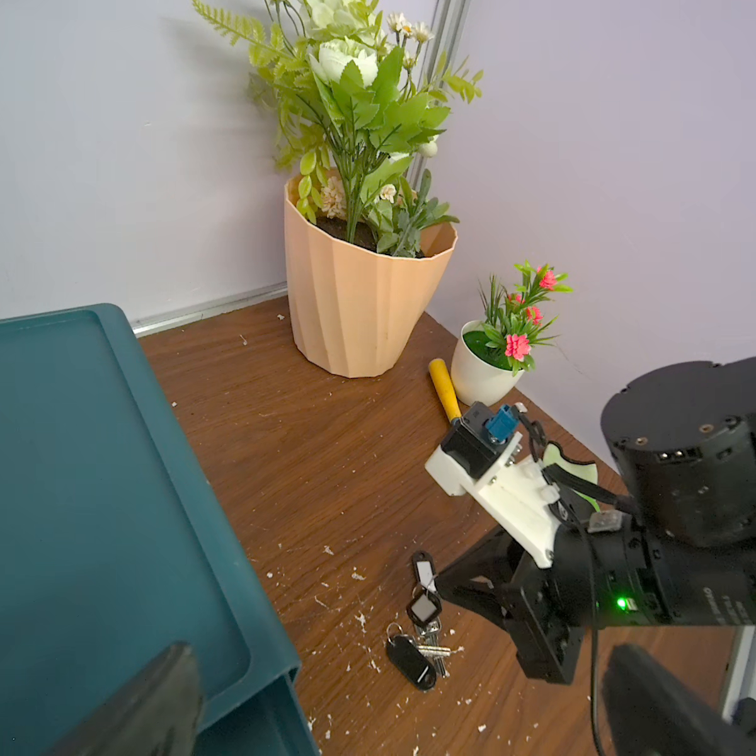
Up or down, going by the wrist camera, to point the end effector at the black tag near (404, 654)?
Nudge it down.
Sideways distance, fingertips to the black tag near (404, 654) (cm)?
0.5 cm right, roughly.
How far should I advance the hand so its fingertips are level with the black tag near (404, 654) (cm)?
17.5 cm from the fingertips.
